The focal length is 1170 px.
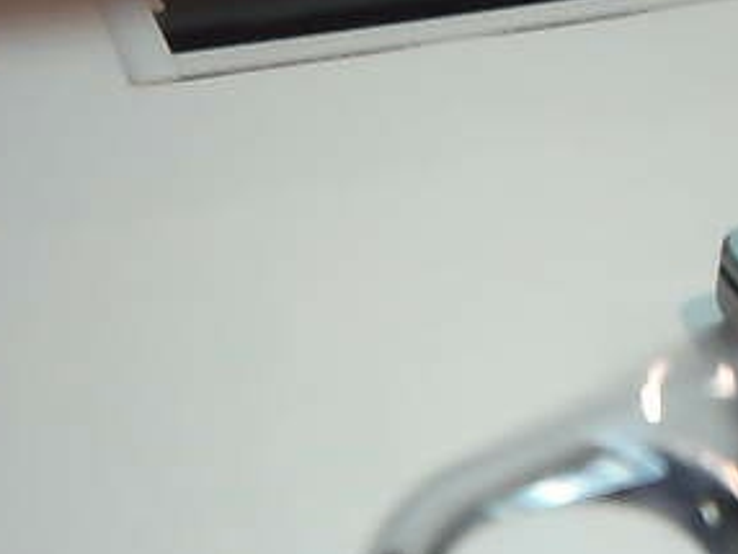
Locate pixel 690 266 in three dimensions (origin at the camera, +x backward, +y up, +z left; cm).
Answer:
(-26.9, 0.3, -7.5)

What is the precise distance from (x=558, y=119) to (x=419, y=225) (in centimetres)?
6.7

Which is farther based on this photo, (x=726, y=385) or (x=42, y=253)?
(x=42, y=253)

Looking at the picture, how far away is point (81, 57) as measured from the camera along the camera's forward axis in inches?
14.51

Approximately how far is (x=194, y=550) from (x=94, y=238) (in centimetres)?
10.5

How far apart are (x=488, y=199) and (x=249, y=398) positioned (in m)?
0.090

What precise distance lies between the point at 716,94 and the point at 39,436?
0.212 m

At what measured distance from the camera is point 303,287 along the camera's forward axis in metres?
0.269

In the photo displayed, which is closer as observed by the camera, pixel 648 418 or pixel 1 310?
pixel 648 418

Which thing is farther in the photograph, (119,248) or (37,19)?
(37,19)

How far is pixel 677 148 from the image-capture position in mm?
313

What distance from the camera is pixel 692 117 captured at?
327 millimetres

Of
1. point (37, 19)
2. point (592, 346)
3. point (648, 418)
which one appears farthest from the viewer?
point (37, 19)

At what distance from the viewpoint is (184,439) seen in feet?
0.754

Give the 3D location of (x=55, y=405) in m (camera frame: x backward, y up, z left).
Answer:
(-0.240, -0.026, 0.061)

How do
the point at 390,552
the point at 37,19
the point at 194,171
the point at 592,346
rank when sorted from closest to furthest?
the point at 390,552
the point at 592,346
the point at 194,171
the point at 37,19

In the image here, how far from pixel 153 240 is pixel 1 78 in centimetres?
10.1

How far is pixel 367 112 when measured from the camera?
33.6cm

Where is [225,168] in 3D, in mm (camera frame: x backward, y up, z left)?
(-313, 27, 36)

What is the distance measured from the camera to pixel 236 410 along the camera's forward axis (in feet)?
0.774

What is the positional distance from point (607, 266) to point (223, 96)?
13.1cm

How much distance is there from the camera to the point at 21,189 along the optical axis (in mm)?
308

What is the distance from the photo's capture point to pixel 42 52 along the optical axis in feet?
1.216
